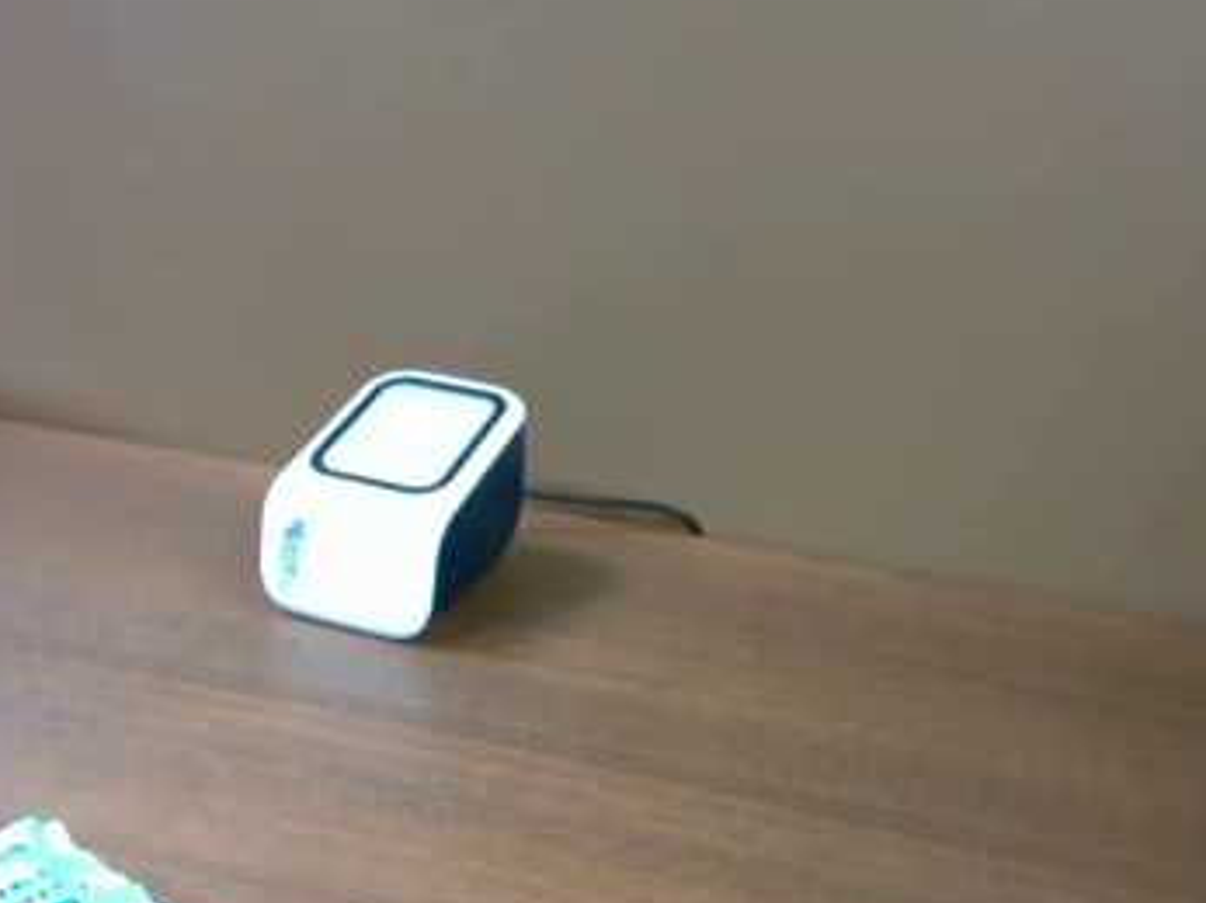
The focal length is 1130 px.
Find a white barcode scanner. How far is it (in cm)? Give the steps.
Pixel: (394, 501)
Edges: (283, 472), (513, 529)
Size in pixels = sqrt((513 - 283)**2 + (529 - 472)**2) = 237 px
Physical size ~ 10.9 cm
Depth = focal length * physical size / size in pixels = 1130 * 10.9 / 237 = 52.0 cm
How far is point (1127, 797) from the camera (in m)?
0.456
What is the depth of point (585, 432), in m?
0.644
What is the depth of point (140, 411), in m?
0.694
